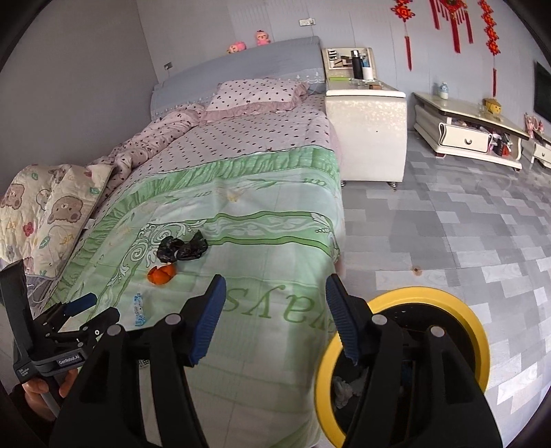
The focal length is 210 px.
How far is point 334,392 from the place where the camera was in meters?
0.21

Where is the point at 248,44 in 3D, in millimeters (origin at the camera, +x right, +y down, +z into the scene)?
(-296, -1862, 1604)

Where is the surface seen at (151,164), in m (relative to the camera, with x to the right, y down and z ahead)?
(-0.758, -0.357, 1.087)

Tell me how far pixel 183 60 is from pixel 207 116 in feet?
4.12

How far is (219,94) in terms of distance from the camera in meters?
1.49

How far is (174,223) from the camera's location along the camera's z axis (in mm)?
583

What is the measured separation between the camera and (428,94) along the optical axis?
1.49 meters

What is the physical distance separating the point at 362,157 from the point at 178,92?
201.9 centimetres

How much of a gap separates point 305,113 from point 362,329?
1.25 metres

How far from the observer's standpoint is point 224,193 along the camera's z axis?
0.62 m

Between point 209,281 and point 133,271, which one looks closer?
point 209,281

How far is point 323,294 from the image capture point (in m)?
0.36

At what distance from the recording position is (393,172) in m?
1.13

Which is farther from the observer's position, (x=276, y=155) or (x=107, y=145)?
(x=107, y=145)

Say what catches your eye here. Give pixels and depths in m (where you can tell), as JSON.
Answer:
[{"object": "grey tiled floor", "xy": [448, 224], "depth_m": 0.893}, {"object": "yellow-rimmed bin", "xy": [461, 321]}]

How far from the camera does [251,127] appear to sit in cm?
120.1

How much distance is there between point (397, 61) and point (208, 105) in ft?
6.29

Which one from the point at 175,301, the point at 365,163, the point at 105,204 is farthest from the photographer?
the point at 365,163
